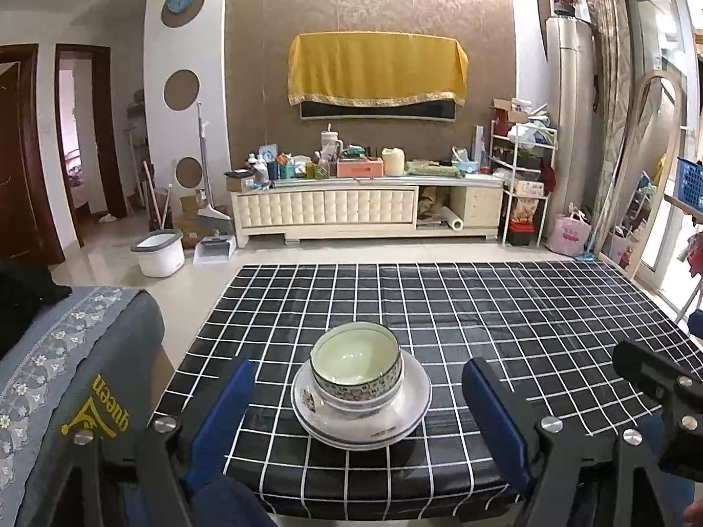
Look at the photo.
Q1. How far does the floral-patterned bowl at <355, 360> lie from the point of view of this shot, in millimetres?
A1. 364 mm

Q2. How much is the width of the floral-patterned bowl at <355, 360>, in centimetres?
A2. 9.8 cm

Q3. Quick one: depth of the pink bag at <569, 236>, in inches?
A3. 67.7 in

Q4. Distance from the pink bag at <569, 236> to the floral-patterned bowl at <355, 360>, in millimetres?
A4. 1987 mm

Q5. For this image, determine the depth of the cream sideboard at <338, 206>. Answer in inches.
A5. 72.1 in

